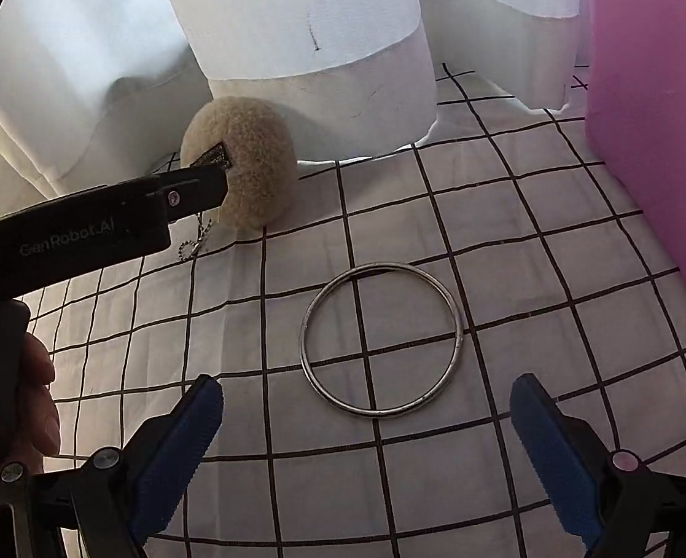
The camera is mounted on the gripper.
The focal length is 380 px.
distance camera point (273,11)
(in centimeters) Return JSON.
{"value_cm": 13.8}
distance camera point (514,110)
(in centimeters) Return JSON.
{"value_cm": 21.6}
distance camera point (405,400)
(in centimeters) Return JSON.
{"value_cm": 14.8}
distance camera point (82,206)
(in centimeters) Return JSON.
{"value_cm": 8.0}
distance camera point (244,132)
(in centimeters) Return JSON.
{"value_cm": 18.1}
